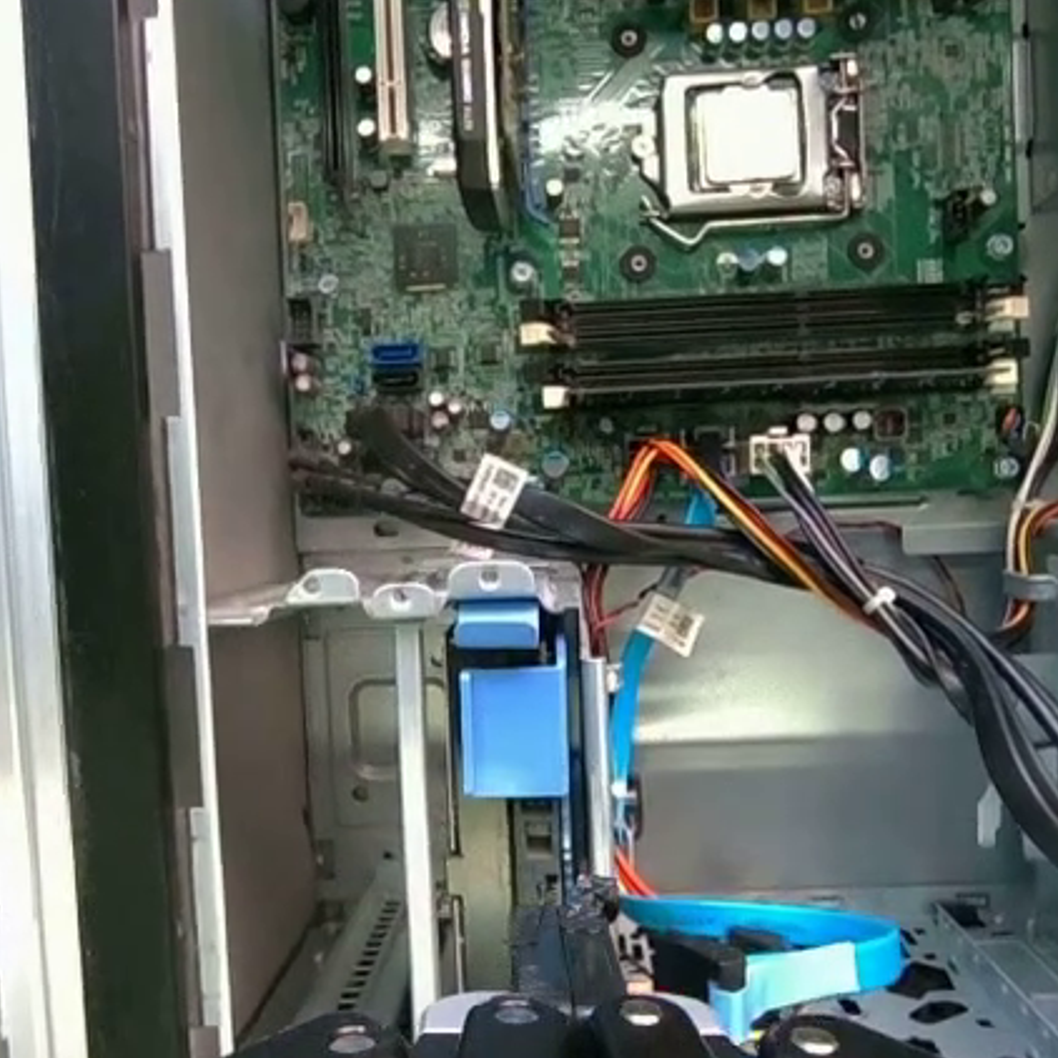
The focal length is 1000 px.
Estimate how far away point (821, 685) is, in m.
0.35
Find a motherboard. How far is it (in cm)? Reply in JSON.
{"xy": [618, 194], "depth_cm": 33.3}
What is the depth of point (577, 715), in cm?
21.1
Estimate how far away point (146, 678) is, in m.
0.19
